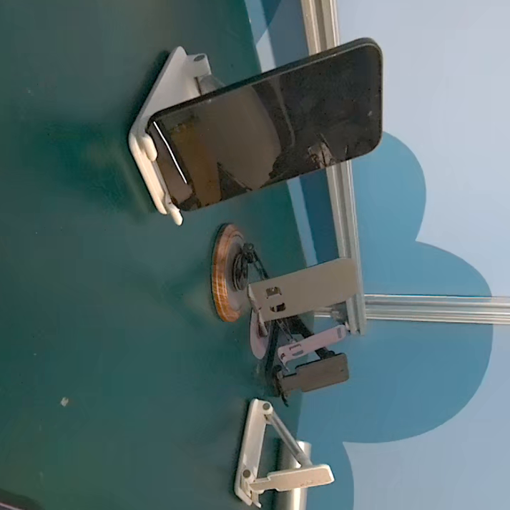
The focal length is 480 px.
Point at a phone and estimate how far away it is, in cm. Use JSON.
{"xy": [290, 122], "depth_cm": 28.8}
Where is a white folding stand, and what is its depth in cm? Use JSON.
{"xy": [310, 474], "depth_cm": 52.7}
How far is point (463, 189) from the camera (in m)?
0.69
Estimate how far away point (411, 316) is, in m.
0.94
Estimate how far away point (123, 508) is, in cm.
32.1
